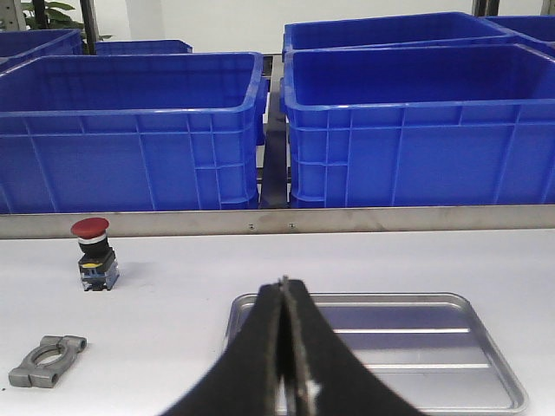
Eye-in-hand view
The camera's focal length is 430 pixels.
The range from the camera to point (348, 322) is 41 cm.
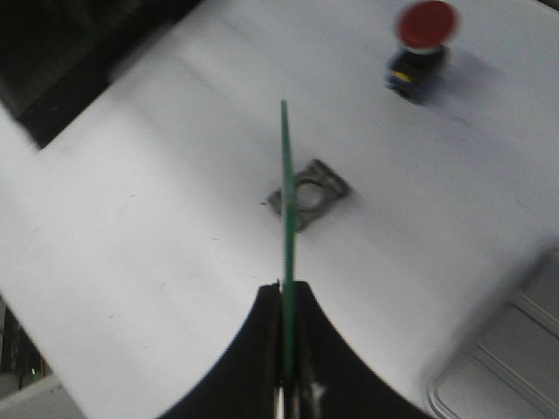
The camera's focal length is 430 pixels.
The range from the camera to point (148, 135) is 40 cm.
